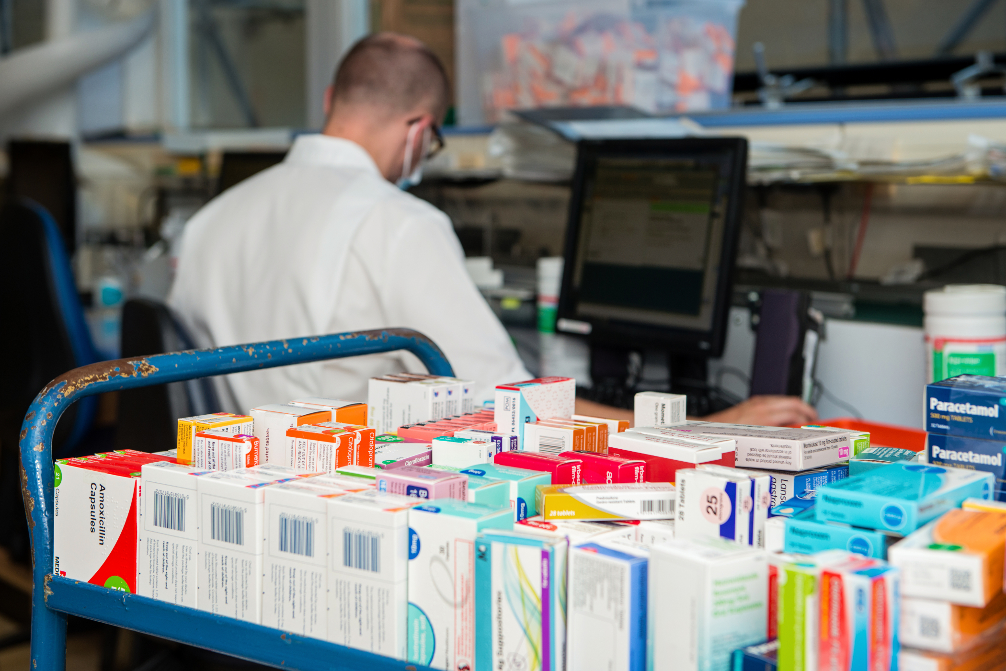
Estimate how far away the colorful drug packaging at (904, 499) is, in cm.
96.2
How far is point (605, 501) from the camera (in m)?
1.07
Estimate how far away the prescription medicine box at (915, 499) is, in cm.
96.2
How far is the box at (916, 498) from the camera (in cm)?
96.2
